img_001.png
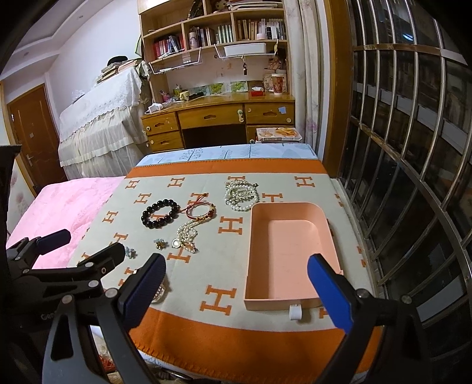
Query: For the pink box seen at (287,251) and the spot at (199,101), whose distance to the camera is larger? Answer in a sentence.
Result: Between the pink box seen at (287,251) and the spot at (199,101), the one lying at greater depth is the spot at (199,101).
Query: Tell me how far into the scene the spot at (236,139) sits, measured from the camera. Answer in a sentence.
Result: The z-distance from the camera to the spot at (236,139) is 1.364 meters.
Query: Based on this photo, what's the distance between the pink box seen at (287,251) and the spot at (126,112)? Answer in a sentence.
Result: Going straight from the pink box seen at (287,251) to the spot at (126,112) covers 1.572 meters.
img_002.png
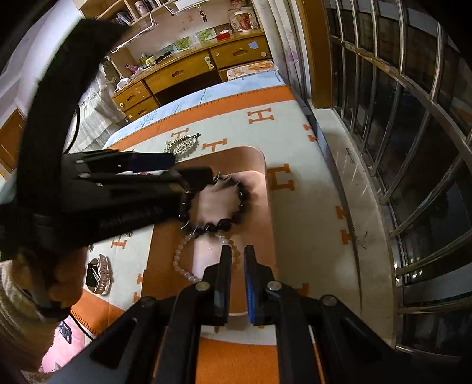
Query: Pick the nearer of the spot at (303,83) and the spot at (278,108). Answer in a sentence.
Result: Between the spot at (278,108) and the spot at (303,83), the nearer to the camera turns out to be the spot at (278,108).
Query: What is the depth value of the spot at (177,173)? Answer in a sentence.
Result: In camera coordinates, the spot at (177,173) has a depth of 0.131 meters.
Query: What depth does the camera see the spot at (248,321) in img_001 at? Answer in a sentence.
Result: Relative to the camera, the spot at (248,321) in img_001 sits at a depth of 0.211 meters.
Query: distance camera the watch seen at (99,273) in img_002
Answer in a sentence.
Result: Seen from the camera, the watch seen at (99,273) in img_002 lies at a depth of 0.212 meters.
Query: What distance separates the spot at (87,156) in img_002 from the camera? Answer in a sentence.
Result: The depth at the spot at (87,156) in img_002 is 0.121 meters.
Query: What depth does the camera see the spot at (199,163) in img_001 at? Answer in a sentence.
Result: The depth at the spot at (199,163) in img_001 is 0.554 meters.
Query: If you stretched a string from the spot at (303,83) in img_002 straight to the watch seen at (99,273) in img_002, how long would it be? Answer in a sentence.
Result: The actual distance between the spot at (303,83) in img_002 and the watch seen at (99,273) in img_002 is close to 1.242 meters.
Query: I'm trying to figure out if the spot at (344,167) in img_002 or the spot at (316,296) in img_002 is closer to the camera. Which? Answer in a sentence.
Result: From the camera's viewpoint, the closer of the spot at (344,167) in img_002 and the spot at (316,296) in img_002 is the spot at (316,296) in img_002.
